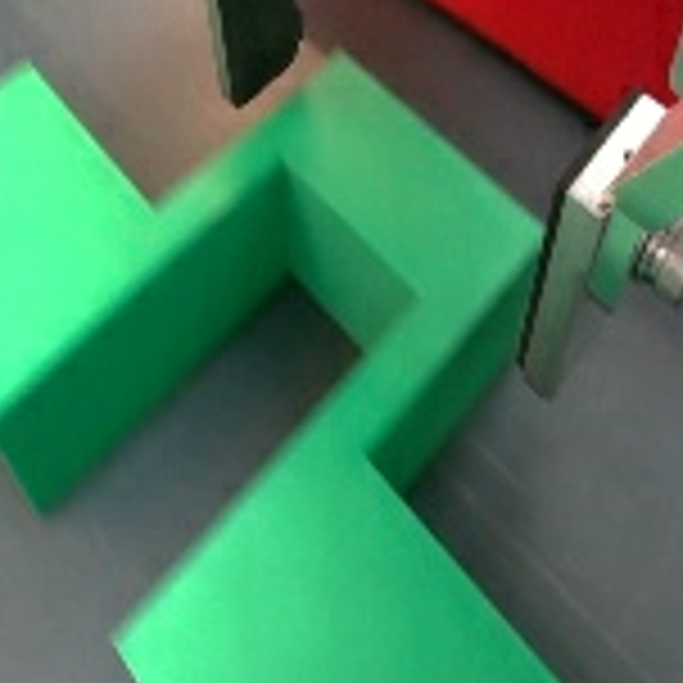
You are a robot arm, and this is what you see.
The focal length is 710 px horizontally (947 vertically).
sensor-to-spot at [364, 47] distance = 217 millimeters.
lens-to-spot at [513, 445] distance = 157 millimeters.
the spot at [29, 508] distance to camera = 151 millimeters.
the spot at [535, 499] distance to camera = 151 millimeters.
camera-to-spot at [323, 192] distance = 151 millimeters.
